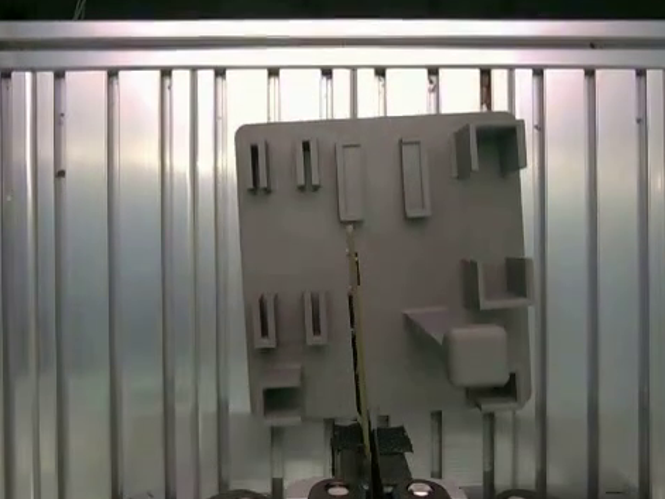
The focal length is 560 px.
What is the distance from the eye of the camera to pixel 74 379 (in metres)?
0.417

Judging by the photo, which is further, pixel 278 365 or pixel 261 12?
pixel 261 12

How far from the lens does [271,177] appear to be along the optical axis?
1.331 ft

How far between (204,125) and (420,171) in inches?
6.44

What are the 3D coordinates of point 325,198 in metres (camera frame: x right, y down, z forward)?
(-0.005, -0.037, 0.405)

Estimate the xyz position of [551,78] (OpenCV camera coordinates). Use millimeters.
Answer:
(165, -129, 416)

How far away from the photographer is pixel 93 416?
1.369ft

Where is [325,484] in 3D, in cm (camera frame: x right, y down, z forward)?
(-0.2, 5.1, 12.2)

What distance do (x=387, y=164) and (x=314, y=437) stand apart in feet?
0.686

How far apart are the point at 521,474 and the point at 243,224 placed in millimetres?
279

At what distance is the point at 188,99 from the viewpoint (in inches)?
16.29

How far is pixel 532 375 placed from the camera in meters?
0.421

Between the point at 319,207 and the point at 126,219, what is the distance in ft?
0.475

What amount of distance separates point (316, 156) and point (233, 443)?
22.0 cm

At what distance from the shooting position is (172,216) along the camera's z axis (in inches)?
16.37

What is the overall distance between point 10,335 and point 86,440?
3.80 inches

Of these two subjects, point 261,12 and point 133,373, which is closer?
point 133,373

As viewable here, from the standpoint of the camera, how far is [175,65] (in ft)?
1.351

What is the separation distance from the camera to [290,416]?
0.375 m

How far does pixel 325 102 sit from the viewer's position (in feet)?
1.365
